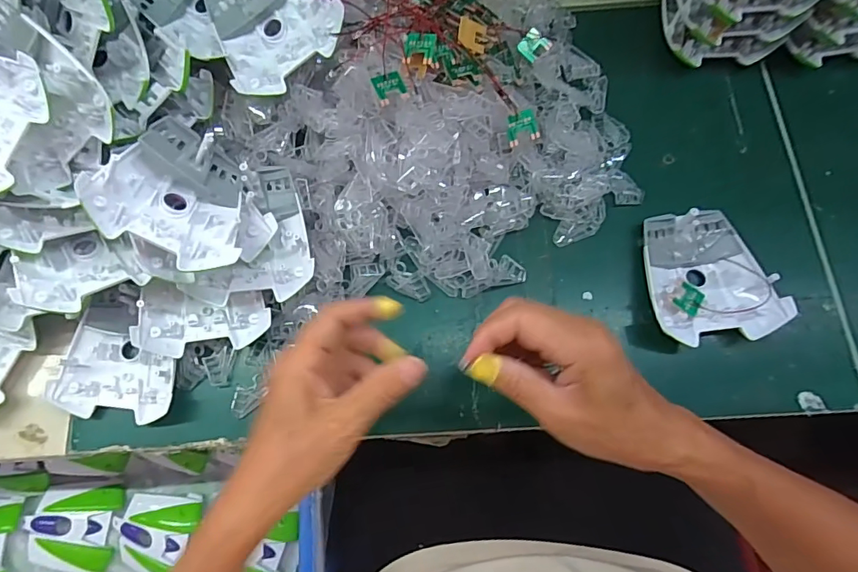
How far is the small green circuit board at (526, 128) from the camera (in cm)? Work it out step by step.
Edges: (521, 110), (530, 140)
Actual size: about 2.7 cm
Apparent size = sqrt((530 - 521)^2 + (140 - 110)^2) = 31 px
Focal length: about 480 px
Depth = focal length * actual size / apparent size = 480 * 2.7 / 31 = 41.8 cm
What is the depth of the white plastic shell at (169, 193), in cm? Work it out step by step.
Edges: (76, 191), (243, 192)
Actual size: about 11.9 cm
Apparent size = sqrt((243 - 76)^2 + (192 - 191)^2) = 167 px
Depth = focal length * actual size / apparent size = 480 * 11.9 / 167 = 34.2 cm
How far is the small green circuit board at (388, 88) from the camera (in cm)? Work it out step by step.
Edges: (375, 93), (404, 79)
Actual size: about 2.4 cm
Apparent size = sqrt((404 - 375)^2 + (93 - 79)^2) = 32 px
Depth = focal length * actual size / apparent size = 480 * 2.4 / 32 = 36.0 cm
